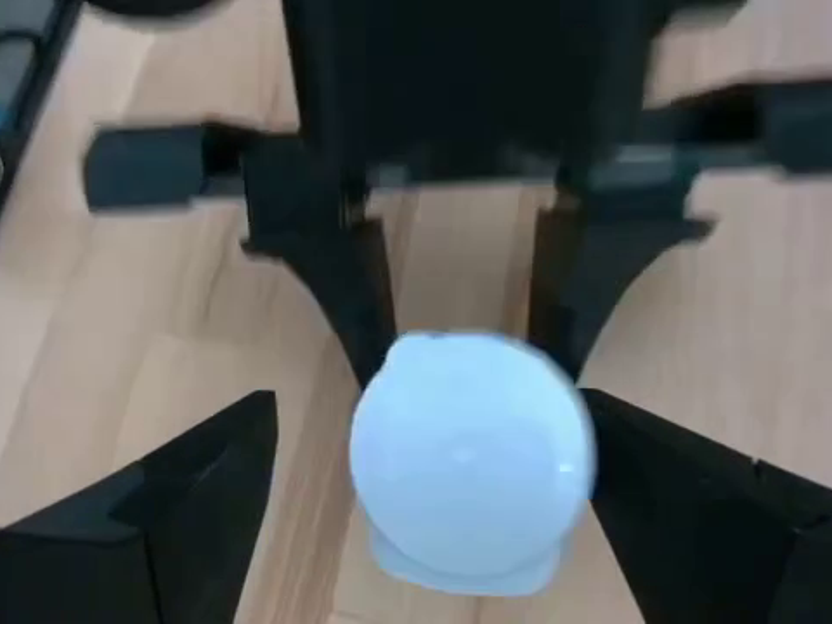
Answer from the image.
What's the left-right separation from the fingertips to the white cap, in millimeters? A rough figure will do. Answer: It's 5 mm right.
